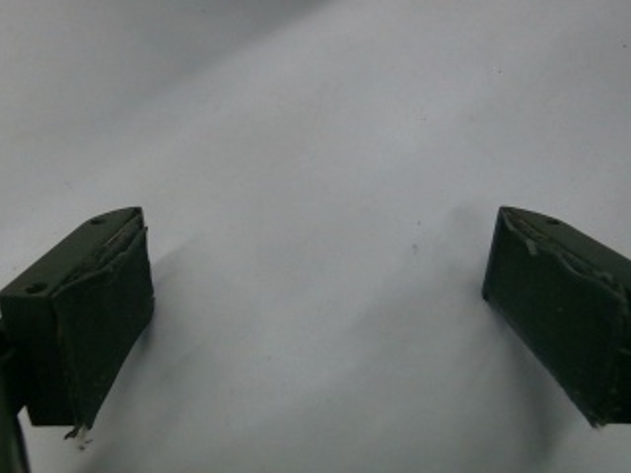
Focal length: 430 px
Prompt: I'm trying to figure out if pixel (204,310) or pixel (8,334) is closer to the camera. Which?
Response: pixel (8,334)

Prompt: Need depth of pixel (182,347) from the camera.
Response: 96 mm

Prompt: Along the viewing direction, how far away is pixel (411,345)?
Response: 99 mm

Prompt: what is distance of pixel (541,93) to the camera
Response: 135 mm

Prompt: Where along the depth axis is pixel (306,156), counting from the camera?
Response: 121 mm

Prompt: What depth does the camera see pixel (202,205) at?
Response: 113 mm

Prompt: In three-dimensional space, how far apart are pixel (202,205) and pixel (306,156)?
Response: 32 mm

